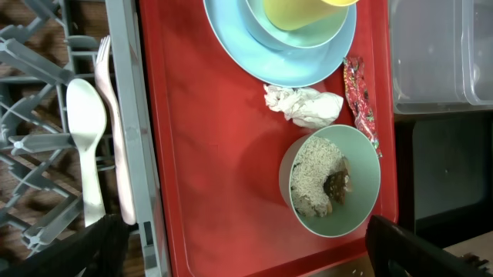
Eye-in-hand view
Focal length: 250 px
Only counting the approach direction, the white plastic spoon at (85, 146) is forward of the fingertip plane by 10.0 cm.
